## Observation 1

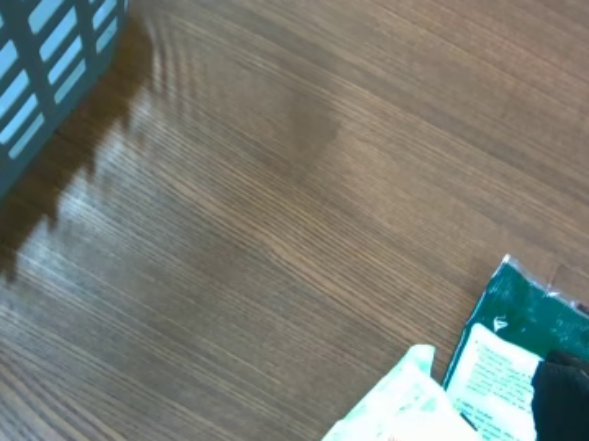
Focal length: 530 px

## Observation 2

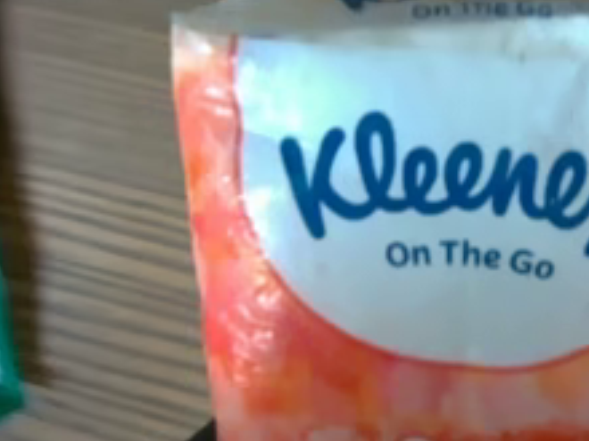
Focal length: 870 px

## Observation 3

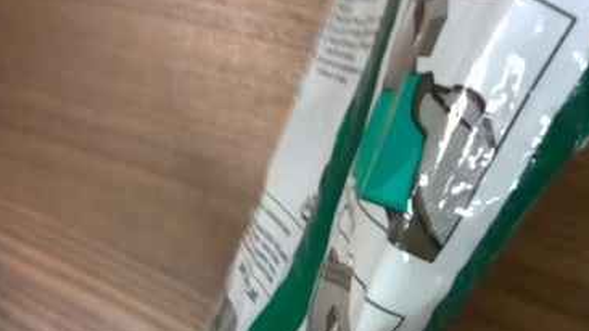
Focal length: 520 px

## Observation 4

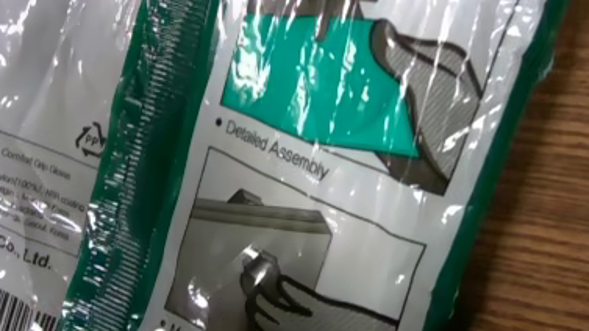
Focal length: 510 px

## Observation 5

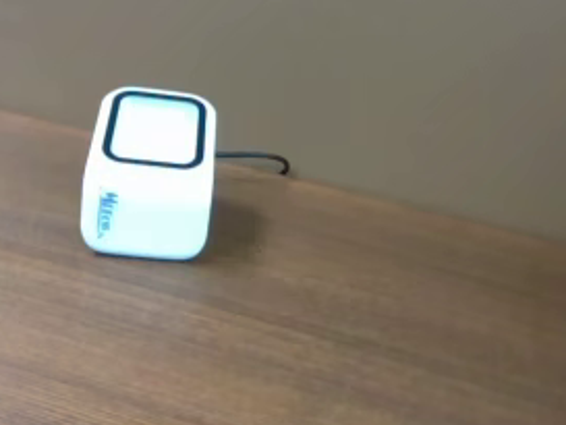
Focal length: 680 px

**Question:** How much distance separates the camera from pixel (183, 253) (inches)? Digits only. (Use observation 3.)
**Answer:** 9

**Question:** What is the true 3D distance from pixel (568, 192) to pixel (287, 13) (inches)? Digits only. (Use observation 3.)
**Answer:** 5

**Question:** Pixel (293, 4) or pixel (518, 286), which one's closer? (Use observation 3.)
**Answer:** pixel (518, 286)

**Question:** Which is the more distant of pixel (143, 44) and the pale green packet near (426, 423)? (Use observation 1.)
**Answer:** pixel (143, 44)

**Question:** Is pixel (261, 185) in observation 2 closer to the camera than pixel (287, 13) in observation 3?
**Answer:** yes

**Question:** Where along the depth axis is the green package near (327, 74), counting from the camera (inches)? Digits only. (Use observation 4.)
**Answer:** 4

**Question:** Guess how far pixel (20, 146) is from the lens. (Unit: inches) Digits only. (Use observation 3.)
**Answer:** 10

